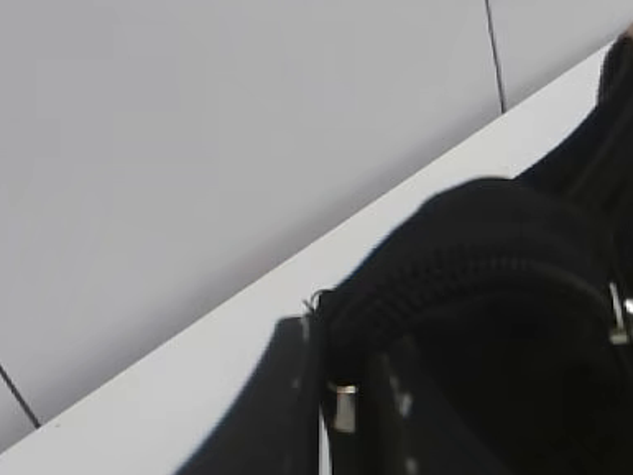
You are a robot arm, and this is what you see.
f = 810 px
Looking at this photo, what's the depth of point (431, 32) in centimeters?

56.4 centimetres.

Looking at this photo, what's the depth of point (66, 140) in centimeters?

43.9 centimetres.

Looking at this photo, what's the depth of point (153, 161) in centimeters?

47.6 centimetres.

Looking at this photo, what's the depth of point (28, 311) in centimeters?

46.9 centimetres.

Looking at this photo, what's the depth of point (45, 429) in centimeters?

46.7 centimetres.

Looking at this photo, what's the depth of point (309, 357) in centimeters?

10.3 centimetres.

